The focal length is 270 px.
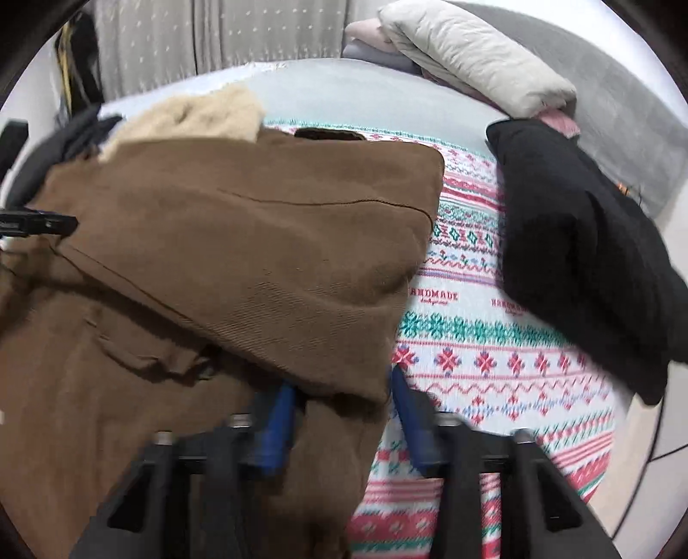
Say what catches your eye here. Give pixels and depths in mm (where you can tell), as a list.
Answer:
- black garment (581, 241)
- fur collar (194, 114): 235 mm
- coat (215, 258): 111 mm

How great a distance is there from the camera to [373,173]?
161 mm

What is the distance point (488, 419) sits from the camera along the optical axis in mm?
120

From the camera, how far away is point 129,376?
0.328 ft

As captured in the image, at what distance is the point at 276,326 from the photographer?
0.10 m

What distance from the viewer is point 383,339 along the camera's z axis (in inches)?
4.53

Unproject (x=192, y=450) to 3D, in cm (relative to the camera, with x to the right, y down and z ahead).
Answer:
(-4.8, 4.8, 6.4)

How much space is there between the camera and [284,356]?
0.10 m

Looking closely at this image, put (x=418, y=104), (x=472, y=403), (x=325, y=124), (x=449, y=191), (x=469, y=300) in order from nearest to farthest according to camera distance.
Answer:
(x=472, y=403) → (x=469, y=300) → (x=449, y=191) → (x=325, y=124) → (x=418, y=104)

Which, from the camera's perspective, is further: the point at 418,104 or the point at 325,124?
the point at 418,104

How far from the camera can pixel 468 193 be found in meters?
0.24

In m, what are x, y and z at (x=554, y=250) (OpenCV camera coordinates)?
(0.131, -0.031, 0.124)

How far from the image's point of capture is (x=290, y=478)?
85 millimetres

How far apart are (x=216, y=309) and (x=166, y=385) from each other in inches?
2.03

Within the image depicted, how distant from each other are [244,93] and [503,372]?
407 millimetres

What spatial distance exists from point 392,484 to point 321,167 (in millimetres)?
193

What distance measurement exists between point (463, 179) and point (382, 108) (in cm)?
25.7

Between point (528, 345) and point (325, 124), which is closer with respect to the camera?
point (528, 345)
